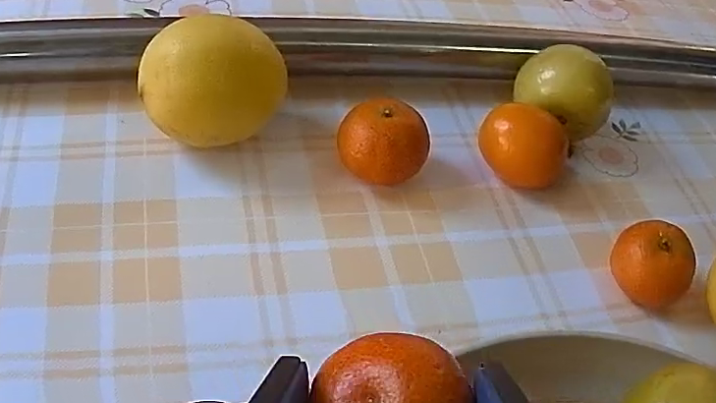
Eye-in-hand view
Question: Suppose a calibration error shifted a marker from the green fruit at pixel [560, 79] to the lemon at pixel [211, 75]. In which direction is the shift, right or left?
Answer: Left

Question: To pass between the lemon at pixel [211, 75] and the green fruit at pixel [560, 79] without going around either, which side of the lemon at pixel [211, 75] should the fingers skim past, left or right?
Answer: Right

